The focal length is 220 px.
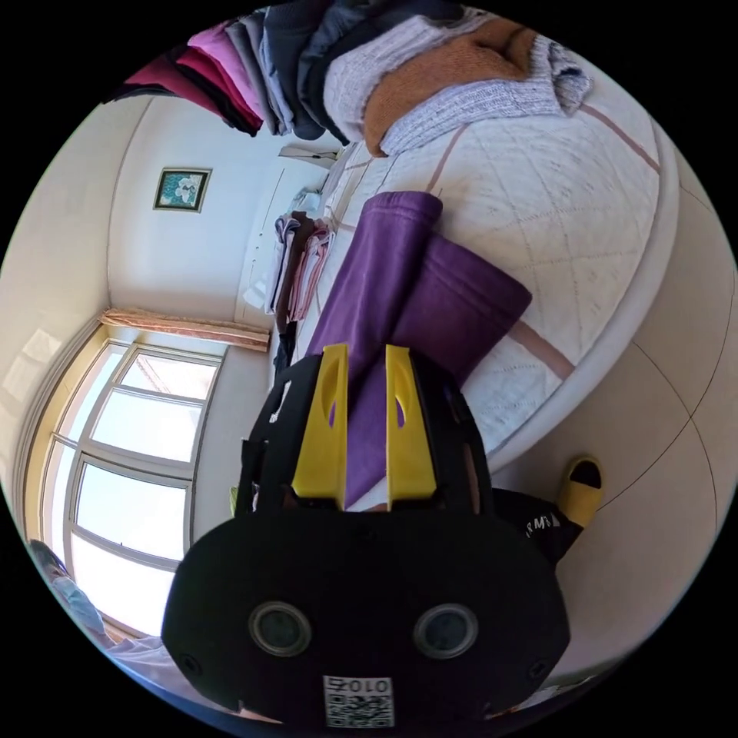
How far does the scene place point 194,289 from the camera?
1.603 metres

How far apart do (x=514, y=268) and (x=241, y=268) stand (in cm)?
221.7

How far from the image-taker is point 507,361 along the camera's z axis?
0.360ft

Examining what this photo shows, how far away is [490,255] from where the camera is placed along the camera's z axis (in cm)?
9.6

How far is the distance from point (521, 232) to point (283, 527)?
0.512ft

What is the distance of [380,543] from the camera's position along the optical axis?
0.142ft

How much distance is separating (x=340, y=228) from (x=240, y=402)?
4.955 feet

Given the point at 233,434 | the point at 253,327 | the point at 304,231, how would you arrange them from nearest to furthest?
the point at 304,231, the point at 233,434, the point at 253,327

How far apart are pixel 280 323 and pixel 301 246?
0.663 ft

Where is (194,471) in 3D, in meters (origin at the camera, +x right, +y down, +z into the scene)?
(-1.058, 0.587, 0.994)

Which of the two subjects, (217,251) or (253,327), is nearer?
(217,251)

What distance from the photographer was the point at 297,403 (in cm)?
8.4

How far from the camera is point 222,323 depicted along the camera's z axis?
1.808 m

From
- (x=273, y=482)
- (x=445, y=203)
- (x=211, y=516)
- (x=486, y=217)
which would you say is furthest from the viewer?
(x=211, y=516)

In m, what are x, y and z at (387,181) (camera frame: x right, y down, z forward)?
(0.028, -0.267, 0.226)

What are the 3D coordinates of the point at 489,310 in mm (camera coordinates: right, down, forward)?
(57, -30, 88)

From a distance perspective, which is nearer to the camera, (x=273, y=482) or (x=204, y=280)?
(x=273, y=482)

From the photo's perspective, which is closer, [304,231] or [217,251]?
[304,231]

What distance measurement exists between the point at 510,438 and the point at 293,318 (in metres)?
0.537

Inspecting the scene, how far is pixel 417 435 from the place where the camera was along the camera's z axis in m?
0.074

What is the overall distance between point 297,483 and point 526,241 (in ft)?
0.482

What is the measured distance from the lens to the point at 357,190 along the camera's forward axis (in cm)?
35.3

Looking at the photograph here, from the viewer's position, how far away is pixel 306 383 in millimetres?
92
